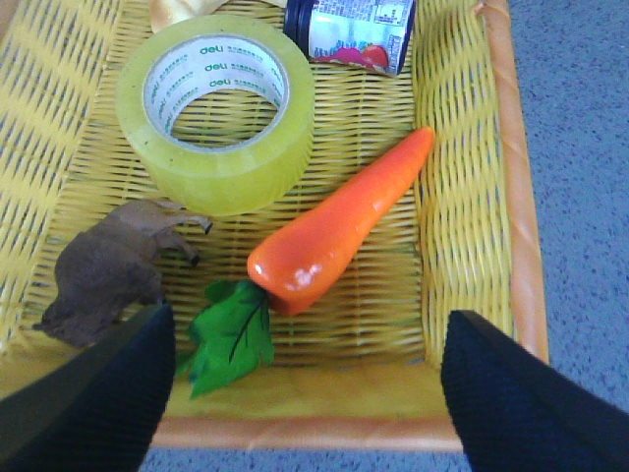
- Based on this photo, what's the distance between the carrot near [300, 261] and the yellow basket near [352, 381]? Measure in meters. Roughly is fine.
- 0.06 m
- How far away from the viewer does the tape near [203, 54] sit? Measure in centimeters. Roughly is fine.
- 30 cm
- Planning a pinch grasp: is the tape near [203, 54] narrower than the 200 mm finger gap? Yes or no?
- yes
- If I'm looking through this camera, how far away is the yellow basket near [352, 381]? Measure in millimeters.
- 231 mm
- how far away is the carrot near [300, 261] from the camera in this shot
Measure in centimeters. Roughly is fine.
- 24 cm
